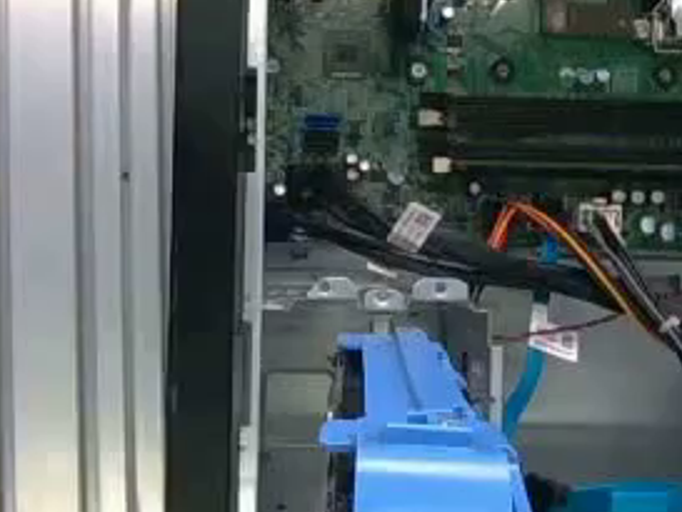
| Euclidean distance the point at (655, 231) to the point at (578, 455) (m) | 0.112 |
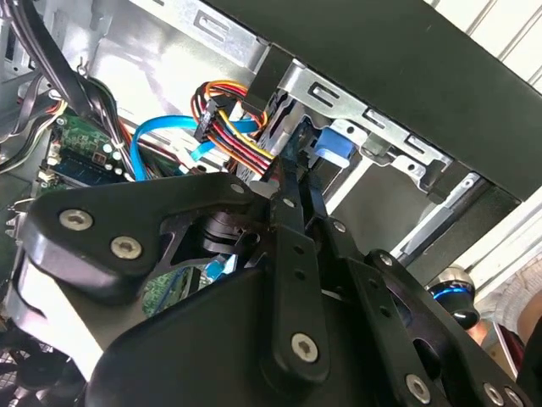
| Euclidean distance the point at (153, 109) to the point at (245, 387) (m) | 0.284 |
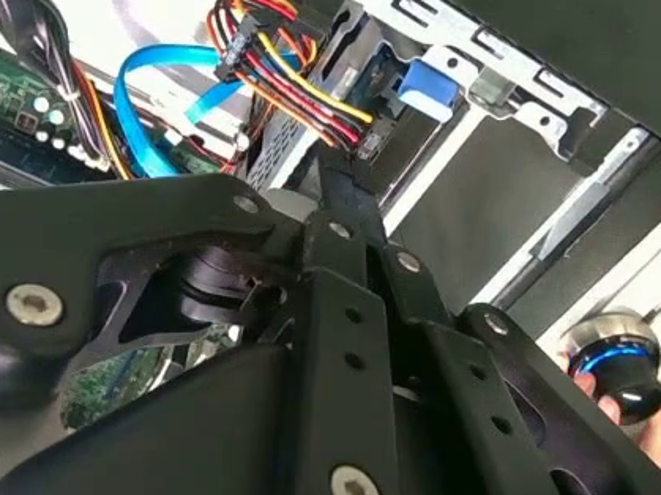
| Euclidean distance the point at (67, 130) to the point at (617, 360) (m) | 0.383 |
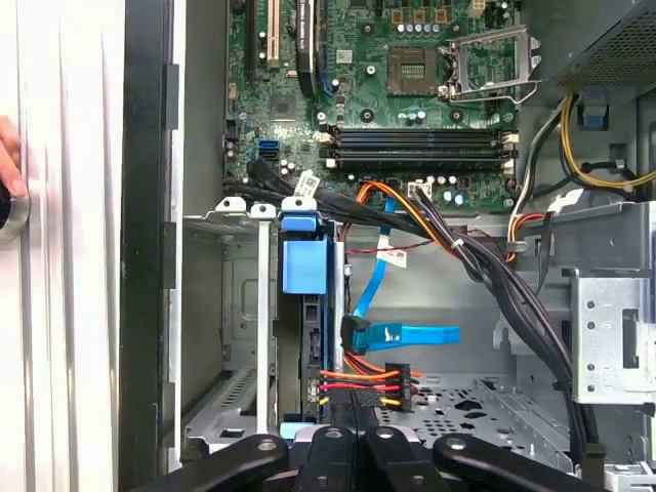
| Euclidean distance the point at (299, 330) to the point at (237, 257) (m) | 0.168 |
